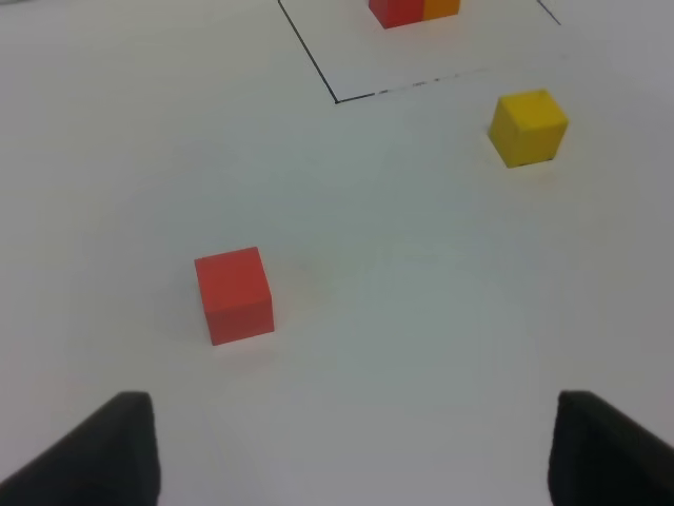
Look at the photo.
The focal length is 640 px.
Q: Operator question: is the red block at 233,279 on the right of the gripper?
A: No
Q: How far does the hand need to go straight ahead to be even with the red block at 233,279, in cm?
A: 25 cm
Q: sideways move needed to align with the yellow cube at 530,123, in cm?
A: Right by 14 cm
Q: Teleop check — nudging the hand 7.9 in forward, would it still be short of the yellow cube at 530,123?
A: Yes
